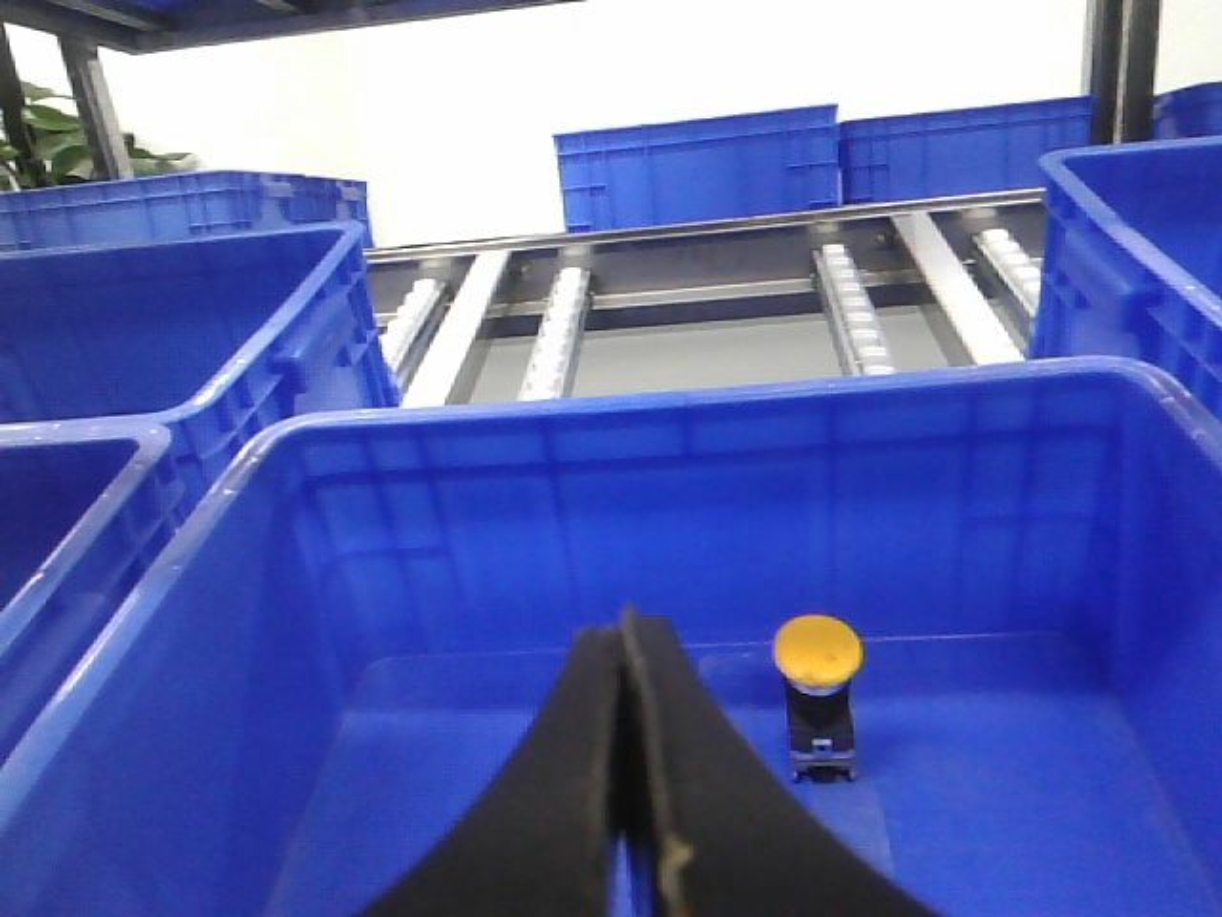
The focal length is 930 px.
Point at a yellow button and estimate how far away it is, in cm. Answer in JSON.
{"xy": [816, 648], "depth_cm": 41.2}
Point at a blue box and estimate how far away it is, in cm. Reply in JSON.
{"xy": [766, 161], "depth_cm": 136.0}
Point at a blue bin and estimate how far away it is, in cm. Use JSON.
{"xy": [329, 663], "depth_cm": 50.1}
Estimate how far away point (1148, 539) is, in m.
0.41
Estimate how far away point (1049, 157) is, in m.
0.68
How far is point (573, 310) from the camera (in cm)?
99.0
